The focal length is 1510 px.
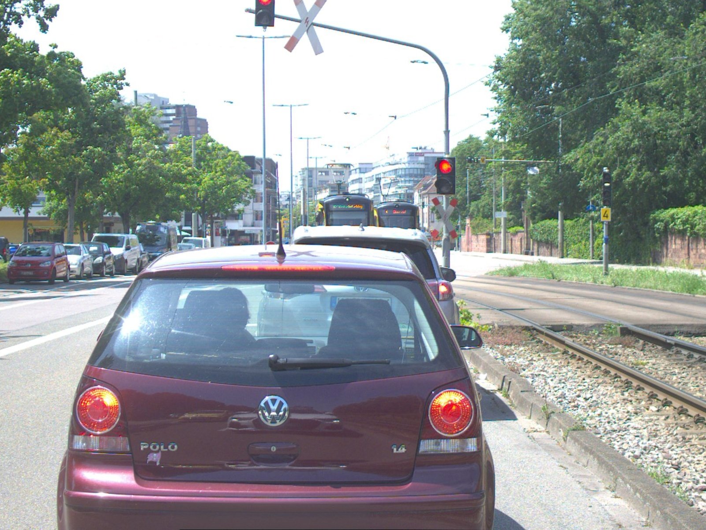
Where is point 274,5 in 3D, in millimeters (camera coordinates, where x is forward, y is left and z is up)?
(29621, 1543, 5059)

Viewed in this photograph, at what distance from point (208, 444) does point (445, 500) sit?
2.74 ft

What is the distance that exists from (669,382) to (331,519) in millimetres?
11926

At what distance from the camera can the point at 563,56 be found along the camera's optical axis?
71.7 metres

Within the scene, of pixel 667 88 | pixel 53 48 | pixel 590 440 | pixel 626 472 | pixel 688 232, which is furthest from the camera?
pixel 667 88

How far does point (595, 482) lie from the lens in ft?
32.3

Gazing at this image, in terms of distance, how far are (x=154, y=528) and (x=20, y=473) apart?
187 inches

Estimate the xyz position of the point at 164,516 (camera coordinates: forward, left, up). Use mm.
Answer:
(5191, 647, -859)

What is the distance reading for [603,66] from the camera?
71574 millimetres

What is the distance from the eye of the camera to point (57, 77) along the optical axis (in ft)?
160

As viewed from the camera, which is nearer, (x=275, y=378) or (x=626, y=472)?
(x=275, y=378)

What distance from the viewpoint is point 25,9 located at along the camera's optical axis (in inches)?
2043

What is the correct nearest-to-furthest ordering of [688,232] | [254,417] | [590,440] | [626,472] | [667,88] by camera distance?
[254,417] → [626,472] → [590,440] → [688,232] → [667,88]

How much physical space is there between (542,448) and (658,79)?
213 ft

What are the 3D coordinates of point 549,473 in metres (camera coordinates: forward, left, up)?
(10.04, -1.30, -1.37)

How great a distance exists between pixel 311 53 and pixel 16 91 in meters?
21.0

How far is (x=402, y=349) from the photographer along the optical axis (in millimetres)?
5574

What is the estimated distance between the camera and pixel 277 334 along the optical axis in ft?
17.2

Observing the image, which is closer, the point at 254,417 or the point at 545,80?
the point at 254,417

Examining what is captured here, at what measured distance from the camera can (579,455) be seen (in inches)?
438

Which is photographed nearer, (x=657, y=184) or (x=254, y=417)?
(x=254, y=417)

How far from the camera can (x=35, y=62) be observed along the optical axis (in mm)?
51242

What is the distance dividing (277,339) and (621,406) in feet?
30.4
